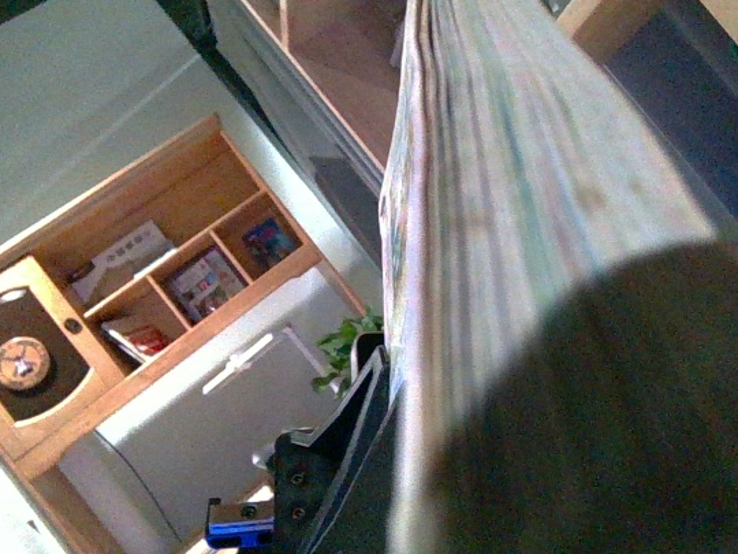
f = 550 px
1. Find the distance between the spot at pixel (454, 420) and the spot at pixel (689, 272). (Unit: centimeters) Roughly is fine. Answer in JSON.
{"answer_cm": 5}
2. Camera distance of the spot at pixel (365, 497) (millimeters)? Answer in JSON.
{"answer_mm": 69}
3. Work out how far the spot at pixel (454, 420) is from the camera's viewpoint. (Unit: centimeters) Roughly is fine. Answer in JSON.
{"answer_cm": 9}
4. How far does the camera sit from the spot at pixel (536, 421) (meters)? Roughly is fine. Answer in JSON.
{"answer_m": 0.09}
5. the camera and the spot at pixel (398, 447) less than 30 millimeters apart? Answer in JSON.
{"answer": false}
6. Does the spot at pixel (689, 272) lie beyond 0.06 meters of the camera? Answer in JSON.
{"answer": true}
